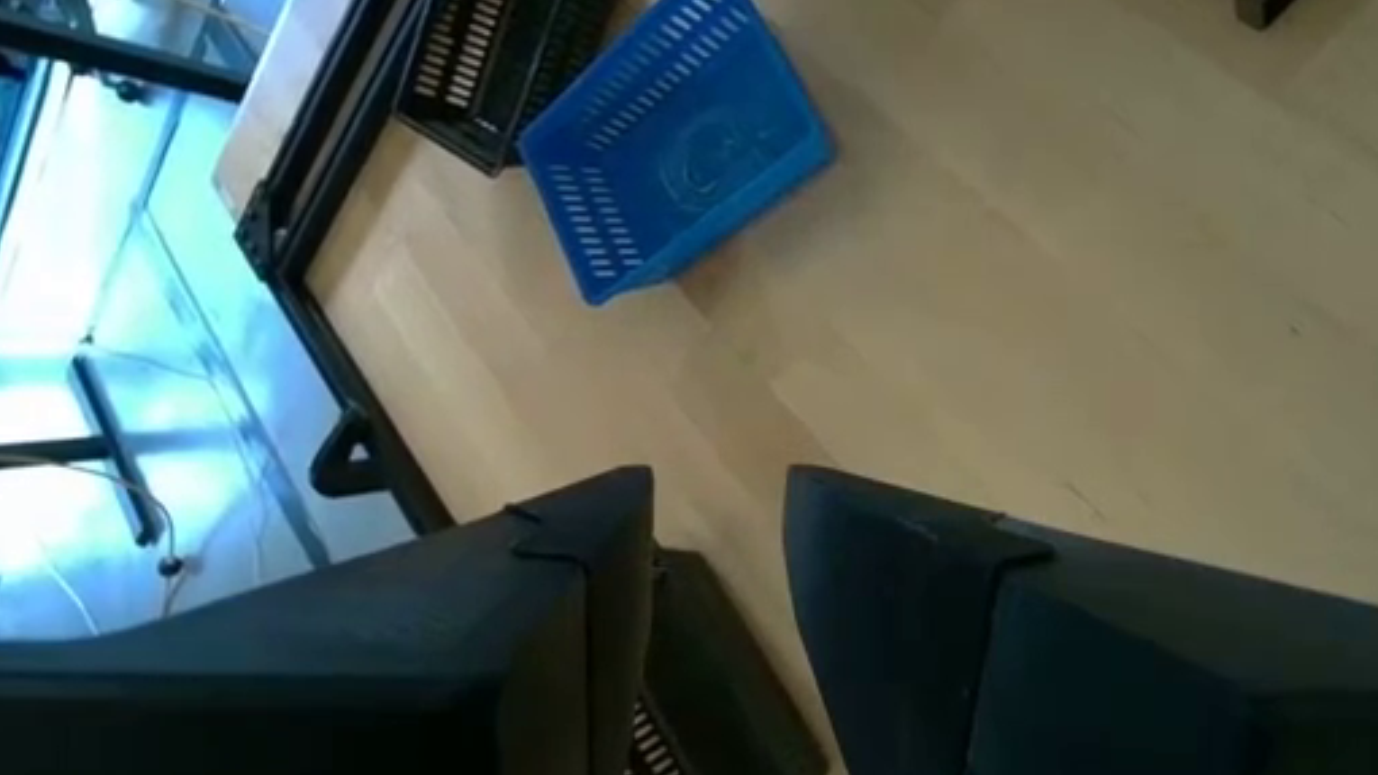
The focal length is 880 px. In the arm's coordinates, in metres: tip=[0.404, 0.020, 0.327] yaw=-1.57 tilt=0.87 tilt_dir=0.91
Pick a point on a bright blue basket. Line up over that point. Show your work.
Bright blue basket: pixel (679, 136)
Where the gripper would land: (1228, 485)
Gap right in the image ≈ -0.247 m
Gap up in the image ≈ 0.199 m
Image right, in the arm's axes = (cos(yaw), sin(yaw)) = (cos(-1.57), sin(-1.57)) = (0.001, -1.000)
Image up, in the arm's axes = (-sin(yaw), cos(yaw)) = (1.000, 0.001)
Move = gap right * image right + gap up * image up = -0.247 * (0.001, -1.000) + 0.199 * (1.000, 0.001) = (0.199, 0.247) m
New position = tip + move = (0.404, 0.020) + (0.199, 0.247) = (0.603, 0.267) m
Length of the move = sqrt(0.199^2 + 0.247^2) = 0.317 m
Lined up before the move (within 0.02 m)? 0.317 >= 0.02, so no
